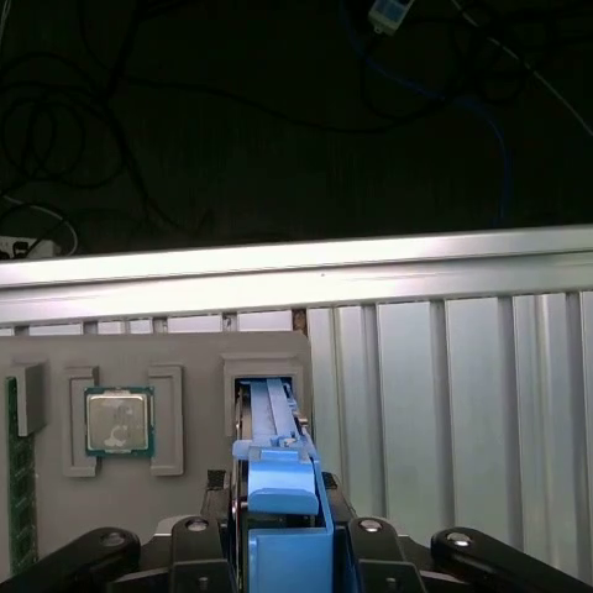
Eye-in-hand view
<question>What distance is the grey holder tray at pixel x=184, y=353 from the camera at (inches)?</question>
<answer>Its depth is about 10.9 inches.</answer>
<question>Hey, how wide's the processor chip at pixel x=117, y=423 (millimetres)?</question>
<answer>Just about 36 millimetres.</answer>
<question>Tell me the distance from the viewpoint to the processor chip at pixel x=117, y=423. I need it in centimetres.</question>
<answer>Maybe 26.3 centimetres.</answer>
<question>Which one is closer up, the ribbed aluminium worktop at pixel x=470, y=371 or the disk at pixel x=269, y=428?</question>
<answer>The disk sits closer.</answer>
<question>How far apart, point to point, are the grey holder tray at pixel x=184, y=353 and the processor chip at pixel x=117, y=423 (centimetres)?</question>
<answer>Straight line: 5.1 centimetres.</answer>
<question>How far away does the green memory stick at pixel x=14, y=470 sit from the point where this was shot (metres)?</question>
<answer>0.255 metres or so.</answer>
